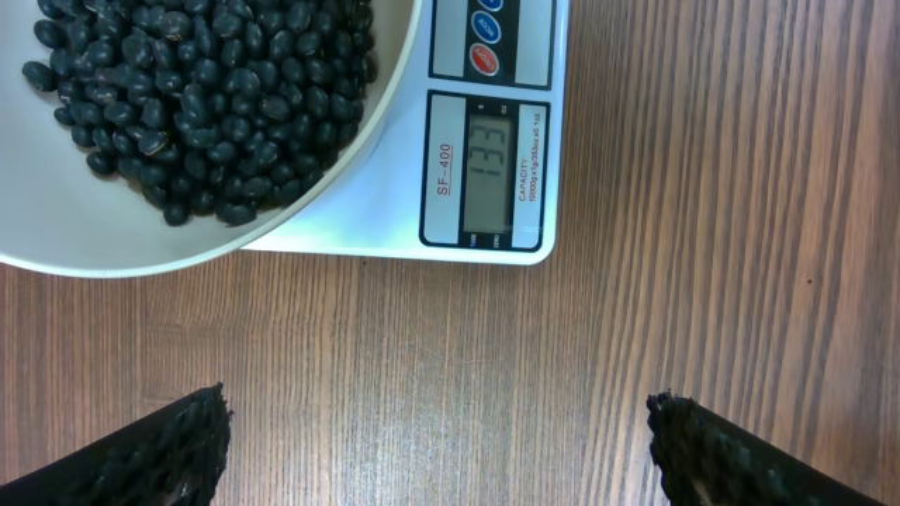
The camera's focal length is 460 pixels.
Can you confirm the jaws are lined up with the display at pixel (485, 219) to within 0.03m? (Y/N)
Y
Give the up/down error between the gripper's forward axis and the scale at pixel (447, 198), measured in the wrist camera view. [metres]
up 0.006m
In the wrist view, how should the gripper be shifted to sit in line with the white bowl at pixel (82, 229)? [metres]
left 0.117m / up 0.016m
